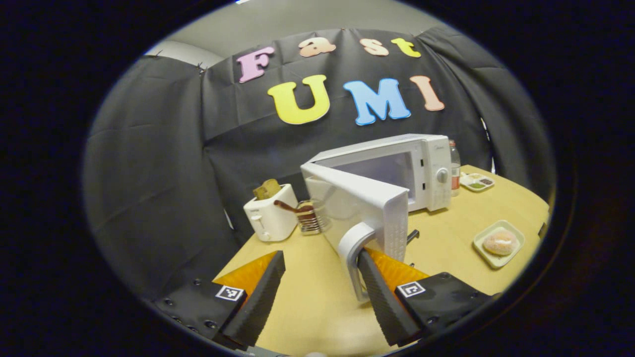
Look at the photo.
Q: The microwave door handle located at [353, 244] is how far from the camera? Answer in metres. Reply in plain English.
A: The depth of the microwave door handle located at [353, 244] is 0.130 m.
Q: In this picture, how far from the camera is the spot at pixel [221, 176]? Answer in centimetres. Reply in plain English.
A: The spot at pixel [221, 176] appears at a camera distance of 87.1 cm.
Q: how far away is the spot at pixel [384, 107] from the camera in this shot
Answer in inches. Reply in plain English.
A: The z-distance from the camera to the spot at pixel [384, 107] is 31.1 in.
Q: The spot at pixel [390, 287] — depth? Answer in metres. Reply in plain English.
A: The camera sees the spot at pixel [390, 287] at a depth of 0.071 m.
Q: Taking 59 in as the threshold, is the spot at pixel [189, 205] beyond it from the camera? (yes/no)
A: no
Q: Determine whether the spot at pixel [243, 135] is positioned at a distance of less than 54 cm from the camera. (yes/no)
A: no
